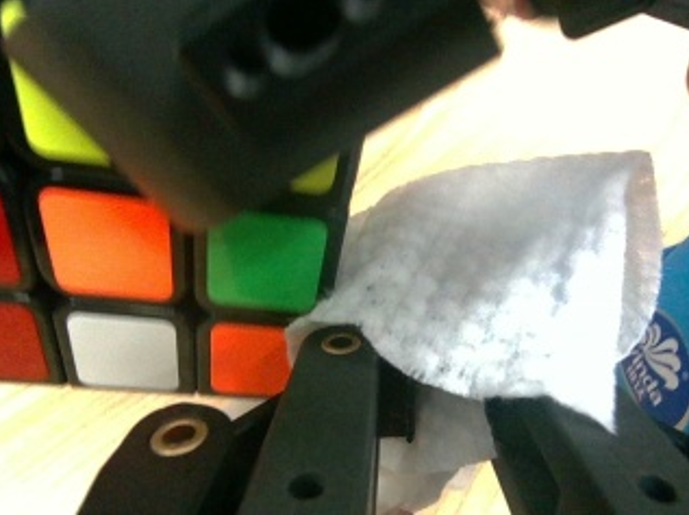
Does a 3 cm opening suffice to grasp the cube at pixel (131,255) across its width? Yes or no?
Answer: yes
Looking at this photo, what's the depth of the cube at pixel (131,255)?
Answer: 51 mm
